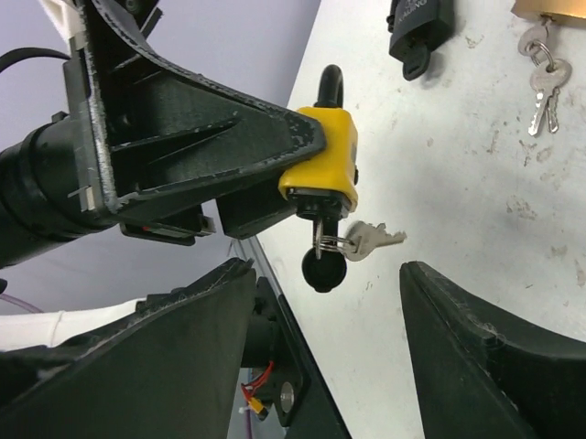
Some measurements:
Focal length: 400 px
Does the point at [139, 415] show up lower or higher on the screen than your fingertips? lower
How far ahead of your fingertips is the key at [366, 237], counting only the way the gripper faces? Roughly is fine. ~2 cm
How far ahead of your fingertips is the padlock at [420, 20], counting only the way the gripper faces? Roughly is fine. ~23 cm
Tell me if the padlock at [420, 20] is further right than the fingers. yes
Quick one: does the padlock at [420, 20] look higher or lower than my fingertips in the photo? higher
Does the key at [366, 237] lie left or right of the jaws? right
